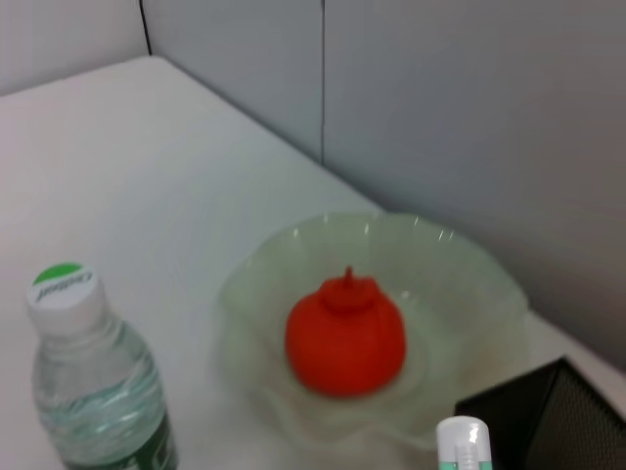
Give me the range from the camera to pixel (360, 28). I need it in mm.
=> Around 538 mm.
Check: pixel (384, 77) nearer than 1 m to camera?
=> yes
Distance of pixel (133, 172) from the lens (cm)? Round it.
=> Roughly 65 cm.
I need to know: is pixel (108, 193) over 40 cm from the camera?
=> yes
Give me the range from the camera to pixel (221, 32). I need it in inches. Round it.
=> Its depth is about 29 in.
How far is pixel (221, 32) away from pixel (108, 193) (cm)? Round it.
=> Just about 25 cm.
